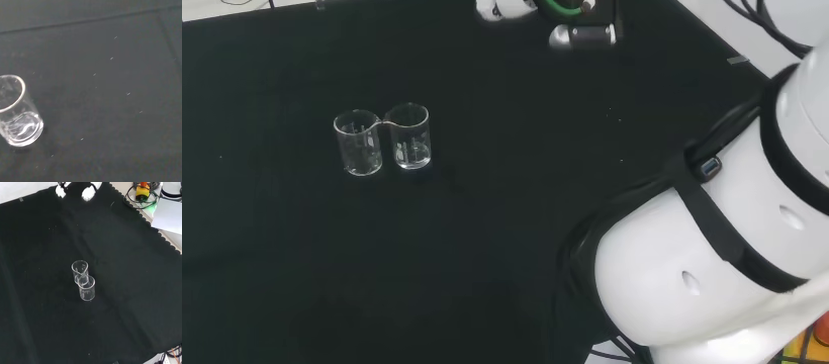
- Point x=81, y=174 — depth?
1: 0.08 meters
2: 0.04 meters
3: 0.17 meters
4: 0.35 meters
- 4
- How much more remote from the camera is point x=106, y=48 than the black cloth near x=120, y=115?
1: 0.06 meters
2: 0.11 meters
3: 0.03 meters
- 2
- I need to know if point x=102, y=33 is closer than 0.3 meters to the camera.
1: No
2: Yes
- 1
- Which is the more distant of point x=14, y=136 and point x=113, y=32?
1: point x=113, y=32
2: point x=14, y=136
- 1
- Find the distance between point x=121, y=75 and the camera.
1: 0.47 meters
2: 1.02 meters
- 1
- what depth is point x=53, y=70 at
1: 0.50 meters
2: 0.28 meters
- 1
